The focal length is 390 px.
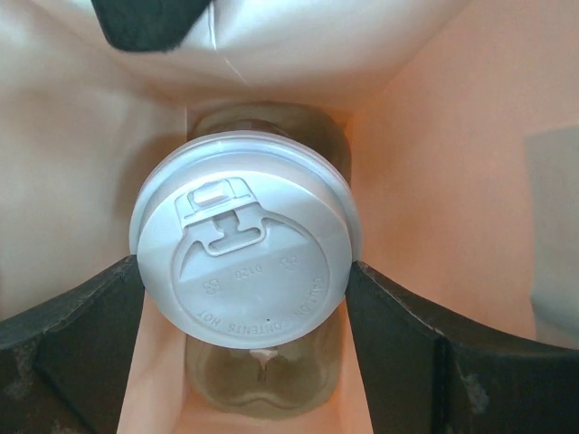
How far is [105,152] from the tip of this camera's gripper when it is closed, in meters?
0.08

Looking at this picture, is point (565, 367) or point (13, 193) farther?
point (13, 193)

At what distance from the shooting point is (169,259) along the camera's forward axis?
0.428 feet

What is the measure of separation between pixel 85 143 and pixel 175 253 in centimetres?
6.2

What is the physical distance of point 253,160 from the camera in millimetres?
127

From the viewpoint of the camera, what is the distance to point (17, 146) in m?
0.12

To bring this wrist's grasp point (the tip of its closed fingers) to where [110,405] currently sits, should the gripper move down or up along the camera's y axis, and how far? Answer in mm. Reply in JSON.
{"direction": "down", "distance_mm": 36}

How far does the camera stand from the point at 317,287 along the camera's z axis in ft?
0.46

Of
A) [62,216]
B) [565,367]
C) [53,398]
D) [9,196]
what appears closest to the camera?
[565,367]

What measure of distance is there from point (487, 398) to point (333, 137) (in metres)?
0.18

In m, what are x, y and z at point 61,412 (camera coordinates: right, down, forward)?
(-0.050, 0.043, 0.081)

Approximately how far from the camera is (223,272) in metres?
0.14

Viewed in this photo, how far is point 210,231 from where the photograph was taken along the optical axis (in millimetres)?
128

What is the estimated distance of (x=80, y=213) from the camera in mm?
147

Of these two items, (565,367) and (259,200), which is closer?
(565,367)

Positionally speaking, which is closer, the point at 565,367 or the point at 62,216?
the point at 565,367

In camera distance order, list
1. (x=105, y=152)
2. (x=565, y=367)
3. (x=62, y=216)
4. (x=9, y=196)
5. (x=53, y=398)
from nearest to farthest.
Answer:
(x=565, y=367) → (x=53, y=398) → (x=9, y=196) → (x=62, y=216) → (x=105, y=152)

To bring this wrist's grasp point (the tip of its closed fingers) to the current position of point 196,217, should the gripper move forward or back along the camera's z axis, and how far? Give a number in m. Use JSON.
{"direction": "back", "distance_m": 0.024}

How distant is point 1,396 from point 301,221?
3.59 inches

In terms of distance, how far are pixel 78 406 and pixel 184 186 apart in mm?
67

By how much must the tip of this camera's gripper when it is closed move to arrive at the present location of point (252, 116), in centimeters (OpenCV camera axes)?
(-0.4, -7.6, 6.9)

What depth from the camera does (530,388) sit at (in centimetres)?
5.6

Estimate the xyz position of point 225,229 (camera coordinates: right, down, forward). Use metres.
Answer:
(-0.022, 0.004, 0.131)

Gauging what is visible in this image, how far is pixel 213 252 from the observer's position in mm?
131

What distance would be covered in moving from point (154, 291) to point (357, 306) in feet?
0.23

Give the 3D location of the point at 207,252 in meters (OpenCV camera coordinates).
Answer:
(-0.028, 0.012, 0.131)
